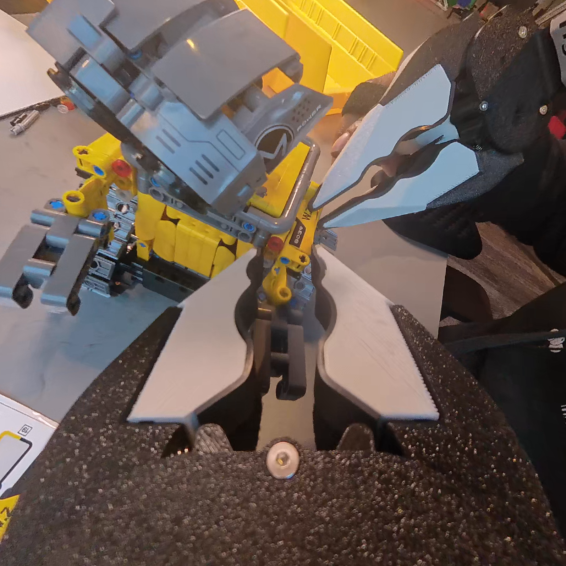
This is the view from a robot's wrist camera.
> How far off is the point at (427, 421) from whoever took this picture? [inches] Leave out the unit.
2.5
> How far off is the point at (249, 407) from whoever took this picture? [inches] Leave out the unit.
3.0
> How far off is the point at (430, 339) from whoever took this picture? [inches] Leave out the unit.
3.2
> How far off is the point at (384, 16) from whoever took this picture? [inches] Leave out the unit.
31.1
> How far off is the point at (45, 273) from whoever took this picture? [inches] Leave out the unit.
4.3
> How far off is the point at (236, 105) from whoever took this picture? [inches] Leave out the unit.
3.8
